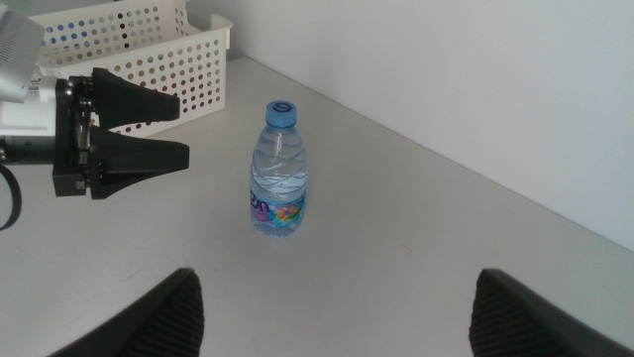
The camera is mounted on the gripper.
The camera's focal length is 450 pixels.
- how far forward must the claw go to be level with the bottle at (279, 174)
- 33.5 centimetres
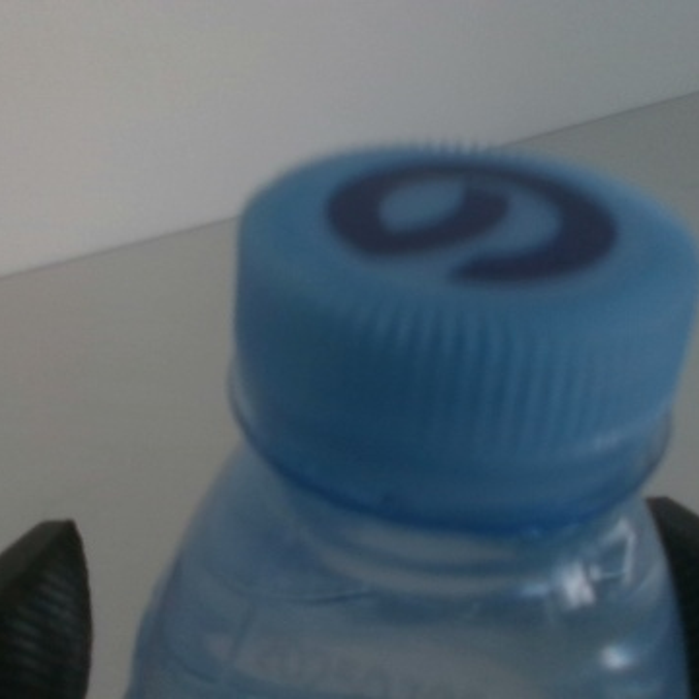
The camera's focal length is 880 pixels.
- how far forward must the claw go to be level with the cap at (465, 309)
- 23.2 centimetres
